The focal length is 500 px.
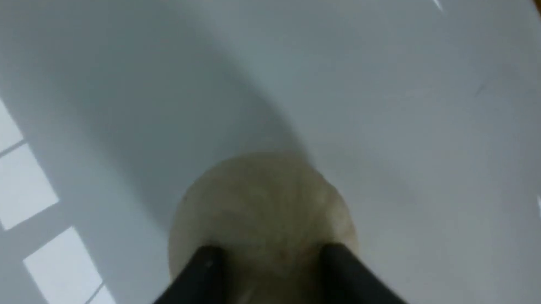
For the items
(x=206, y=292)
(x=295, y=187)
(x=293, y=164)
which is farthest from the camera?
(x=293, y=164)

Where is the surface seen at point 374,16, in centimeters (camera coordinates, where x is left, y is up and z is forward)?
(-3.0, 3.9, 14.6)

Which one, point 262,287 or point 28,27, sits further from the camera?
point 28,27

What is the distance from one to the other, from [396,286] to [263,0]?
0.319 feet

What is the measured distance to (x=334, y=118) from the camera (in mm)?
152

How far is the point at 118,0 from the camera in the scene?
0.153 metres

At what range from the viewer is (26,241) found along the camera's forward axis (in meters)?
0.167

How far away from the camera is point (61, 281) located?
0.550 ft

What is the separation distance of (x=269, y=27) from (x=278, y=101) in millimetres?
22

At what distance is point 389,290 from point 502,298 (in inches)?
3.09

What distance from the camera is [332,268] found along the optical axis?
4.08 inches

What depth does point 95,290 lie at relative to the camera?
0.167m

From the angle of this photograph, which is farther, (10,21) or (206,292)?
(10,21)

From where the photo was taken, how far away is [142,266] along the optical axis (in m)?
0.164

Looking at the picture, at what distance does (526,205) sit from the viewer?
0.476 feet

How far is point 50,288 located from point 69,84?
71mm

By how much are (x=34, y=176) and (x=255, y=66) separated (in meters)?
0.082

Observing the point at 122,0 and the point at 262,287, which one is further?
the point at 122,0

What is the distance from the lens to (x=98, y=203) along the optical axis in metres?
0.163

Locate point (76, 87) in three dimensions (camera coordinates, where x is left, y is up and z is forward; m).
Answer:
(0.062, 0.021, 0.158)

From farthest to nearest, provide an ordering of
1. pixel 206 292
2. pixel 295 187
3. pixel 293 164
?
pixel 293 164, pixel 295 187, pixel 206 292

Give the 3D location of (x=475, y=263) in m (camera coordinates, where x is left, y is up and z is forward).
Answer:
(-0.062, -0.034, 0.154)

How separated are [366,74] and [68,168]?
100 millimetres
